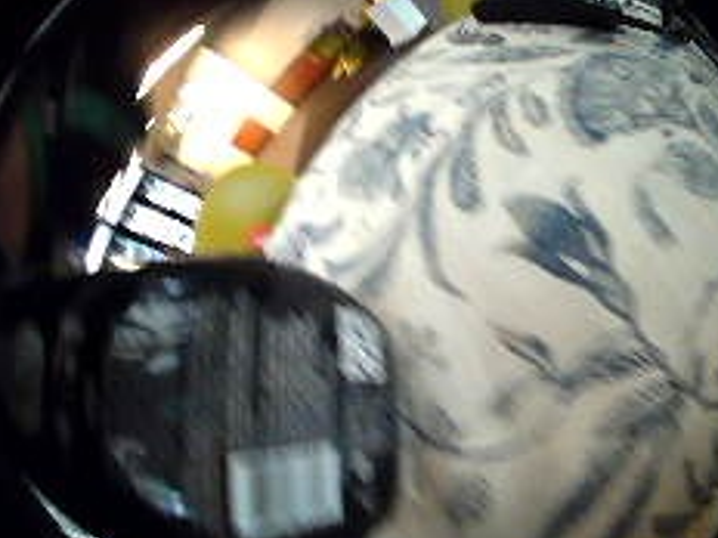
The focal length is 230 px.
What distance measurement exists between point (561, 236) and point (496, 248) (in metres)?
0.025

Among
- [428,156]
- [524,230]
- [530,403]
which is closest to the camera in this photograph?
[530,403]

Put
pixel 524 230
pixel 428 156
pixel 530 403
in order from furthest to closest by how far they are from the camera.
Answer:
pixel 428 156, pixel 524 230, pixel 530 403

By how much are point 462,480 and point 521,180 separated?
120 mm

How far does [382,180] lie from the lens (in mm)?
145

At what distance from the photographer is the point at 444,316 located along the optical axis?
0.285ft

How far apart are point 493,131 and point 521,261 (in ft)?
0.250

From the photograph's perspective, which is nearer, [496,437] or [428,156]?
[496,437]

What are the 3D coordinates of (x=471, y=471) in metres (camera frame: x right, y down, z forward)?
(0.039, 0.069, 0.056)

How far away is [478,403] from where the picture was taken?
6.6cm

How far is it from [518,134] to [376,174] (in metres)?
0.090

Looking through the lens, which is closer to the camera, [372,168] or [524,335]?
[524,335]

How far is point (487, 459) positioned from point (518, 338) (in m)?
0.043

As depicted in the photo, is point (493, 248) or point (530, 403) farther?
point (493, 248)

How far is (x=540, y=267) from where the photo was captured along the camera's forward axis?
68 mm

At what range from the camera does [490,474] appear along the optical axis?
0.052 metres

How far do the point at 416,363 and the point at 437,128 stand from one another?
0.137 m

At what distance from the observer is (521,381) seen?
5.9cm

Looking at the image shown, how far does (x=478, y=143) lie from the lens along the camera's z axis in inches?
4.15

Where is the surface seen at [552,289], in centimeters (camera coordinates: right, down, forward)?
(6.4, 0.5, 6.2)

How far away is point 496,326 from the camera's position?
0.235 feet

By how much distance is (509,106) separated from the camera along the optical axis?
99 millimetres

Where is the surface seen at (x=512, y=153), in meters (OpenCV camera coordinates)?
(0.070, -0.056, 0.090)
